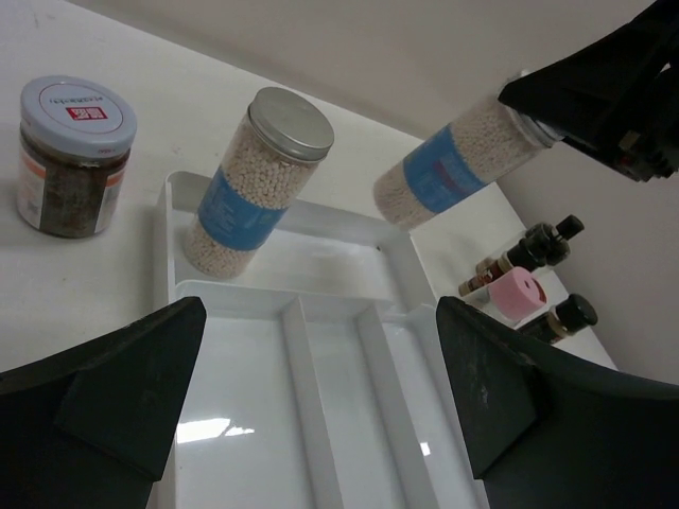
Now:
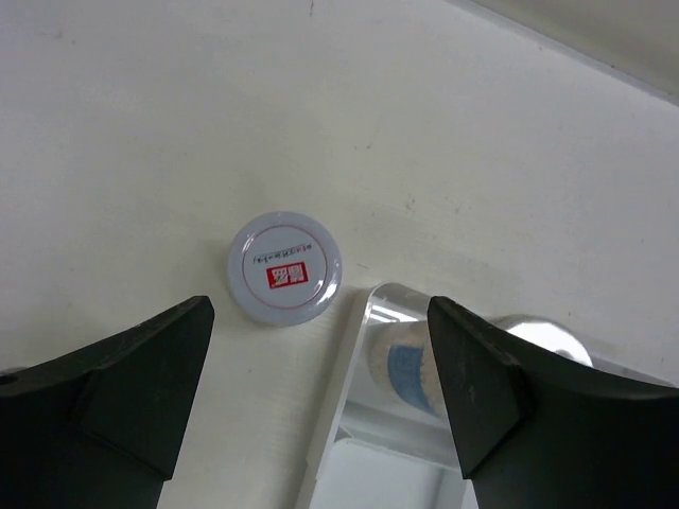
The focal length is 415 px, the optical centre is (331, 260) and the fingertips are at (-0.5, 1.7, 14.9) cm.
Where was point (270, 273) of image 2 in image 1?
[70, 111]
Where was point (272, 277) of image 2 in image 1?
[72, 113]
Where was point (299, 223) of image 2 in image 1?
[87, 84]
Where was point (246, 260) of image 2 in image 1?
[43, 100]
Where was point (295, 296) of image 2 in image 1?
[98, 126]
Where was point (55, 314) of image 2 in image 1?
out of view
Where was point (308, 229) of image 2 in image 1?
[96, 89]
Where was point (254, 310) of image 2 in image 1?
[62, 132]
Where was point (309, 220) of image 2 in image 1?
[96, 85]
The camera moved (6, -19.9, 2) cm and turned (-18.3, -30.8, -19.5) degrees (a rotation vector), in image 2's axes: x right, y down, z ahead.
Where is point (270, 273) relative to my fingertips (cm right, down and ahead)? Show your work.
In image 1: (70, 111)
Lens distortion: small
Without the rotation = (70, 111) rotated by (18.3, 30.8, 19.5) degrees = (384, -77)
Disparity in y = -77 - 273 = -350 px
Pixels from centre = -77 - 260 = -337 px
Depth = (focal length * move down - pixels from centre * move ahead) / disparity = (415 * (-19.9) - (-337) * 2) / (-350) = (-8258.5 - (-674)) / (-350) = -7584.5 / (-350) = 21.7 cm
Right of the camera = (x - centre x) * depth / focal length = (270 - 331) * 21.7 / 415 = -3.2 cm
Down from the camera = (y - centre y) * depth / focal length = (273 - 260) * 21.7 / 415 = 0.7 cm
Offset = (right, down, depth) - fingertips = (-3.2, 0.7, 21.7) - (-0.5, 1.7, 14.9) = (-2.7, -1.0, 6.8) cm
Would the fingertips close on that exact spot? no
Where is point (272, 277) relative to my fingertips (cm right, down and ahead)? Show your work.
In image 1: (72, 113)
Lens distortion: small
Without the rotation = (72, 113) rotated by (18.3, 30.8, 19.5) degrees = (385, -75)
Disparity in y = -75 - 277 = -352 px
Pixels from centre = -75 - 260 = -335 px
Depth = (focal length * move down - pixels from centre * move ahead) / disparity = (415 * (-19.9) - (-335) * 2) / (-352) = (-8258.5 - (-670)) / (-352) = -7588.5 / (-352) = 21.6 cm
Right of the camera = (x - centre x) * depth / focal length = (272 - 331) * 21.6 / 415 = -3.1 cm
Down from the camera = (y - centre y) * depth / focal length = (277 - 260) * 21.6 / 415 = 0.9 cm
Offset = (right, down, depth) - fingertips = (-3.1, 0.9, 21.6) - (-0.5, 1.7, 14.9) = (-2.6, -0.8, 6.7) cm
Would the fingertips close on that exact spot? no
